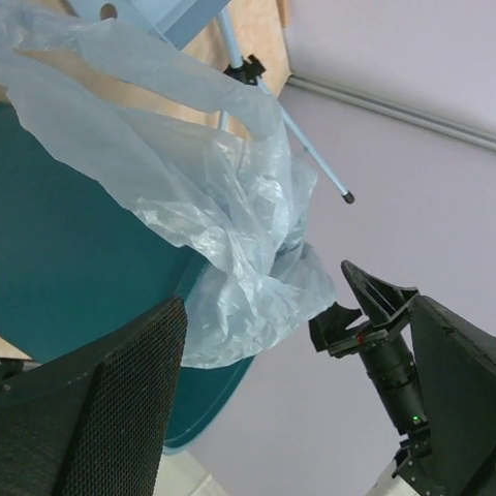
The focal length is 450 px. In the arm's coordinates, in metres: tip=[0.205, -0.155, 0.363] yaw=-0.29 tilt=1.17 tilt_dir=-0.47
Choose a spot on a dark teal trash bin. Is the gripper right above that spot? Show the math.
Dark teal trash bin: at (49, 264)
Spot straight below the gripper: left of the picture
Offset right in the picture ≈ 0.010 m
Offset up in the picture ≈ -0.124 m
Picture right, in the arm's axes = (cos(yaw), sin(yaw)) = (cos(-0.29), sin(-0.29)) = (0.958, -0.286)
Picture up, in the arm's axes = (-sin(yaw), cos(yaw)) = (0.286, 0.958)
Move = offset right × picture right + offset up × picture up = 0.010 × (0.958, -0.286) + (-0.124) × (0.286, 0.958) = (-0.026, -0.122) m
Target = tip + move = (0.205, -0.155) + (-0.026, -0.122) = (0.179, -0.277) m
Length of the move = √((-0.026)² + (-0.122)²) = 0.125 m
Lined up (within 0.02 m)? 0.125 ≥ 0.02, so no
